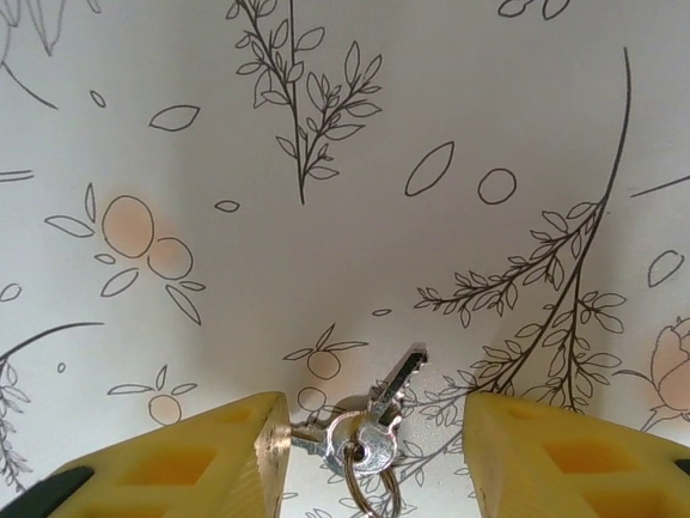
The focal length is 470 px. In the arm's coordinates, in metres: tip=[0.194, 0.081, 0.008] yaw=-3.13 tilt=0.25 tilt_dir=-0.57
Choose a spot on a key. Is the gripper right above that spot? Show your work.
Key: at (391, 385)
Going straight down, the gripper lands at: (378, 410)
Error right in the picture ~ 0.003 m
Error up in the picture ~ 0.006 m
Picture right, in the arm's axes = (cos(yaw), sin(yaw)) = (cos(-3.13), sin(-3.13)) = (-1.000, -0.012)
Picture up, in the arm's axes = (-sin(yaw), cos(yaw)) = (0.012, -1.000)
Move = error right * picture right + error up * picture up = 0.003 * (-1.000, -0.012) + 0.006 * (0.012, -1.000) = (-0.003, -0.006) m
Target = tip + move = (0.194, 0.081) + (-0.003, -0.006) = (0.191, 0.075) m
Length of the move = sqrt((-0.003)**2 + (-0.006)**2) = 0.007 m
Lined up (within 0.02 m)? 0.007 < 0.02, so yes
